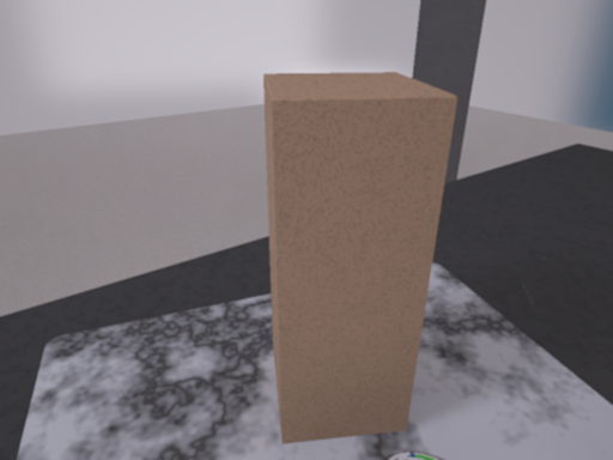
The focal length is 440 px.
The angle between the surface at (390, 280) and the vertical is 0 degrees.
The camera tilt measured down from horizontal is 26 degrees.
